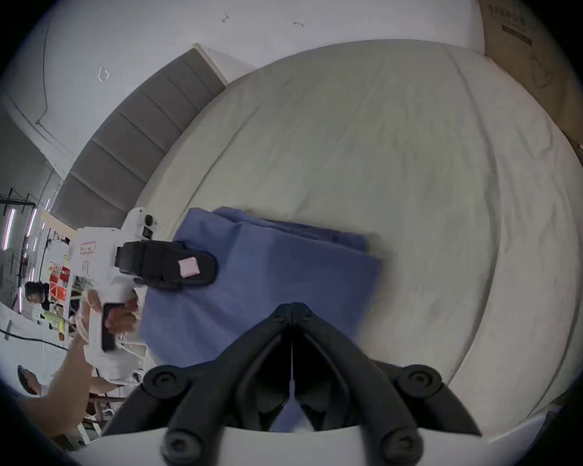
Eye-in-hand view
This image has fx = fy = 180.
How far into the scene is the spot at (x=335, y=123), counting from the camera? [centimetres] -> Depth: 25.6 centimetres.
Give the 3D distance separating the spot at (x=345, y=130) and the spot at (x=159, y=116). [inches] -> Around 33.8 inches, point to point.
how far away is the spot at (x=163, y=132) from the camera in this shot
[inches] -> 24.6 inches, roughly.
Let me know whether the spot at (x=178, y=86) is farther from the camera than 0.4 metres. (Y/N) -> Y
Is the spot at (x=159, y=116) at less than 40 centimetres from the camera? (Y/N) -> N
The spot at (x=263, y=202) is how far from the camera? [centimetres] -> About 24.3 centimetres.
